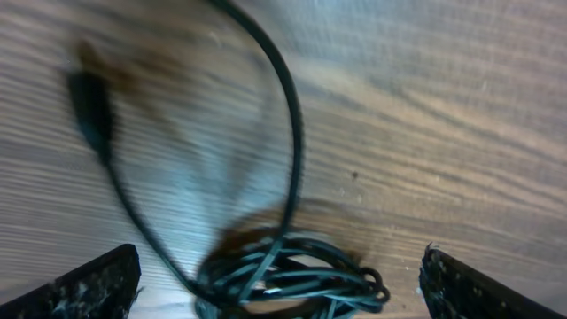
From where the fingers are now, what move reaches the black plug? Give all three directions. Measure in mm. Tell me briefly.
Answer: To get to the black plug: 85 millimeters left, 47 millimeters up and 55 millimeters forward.
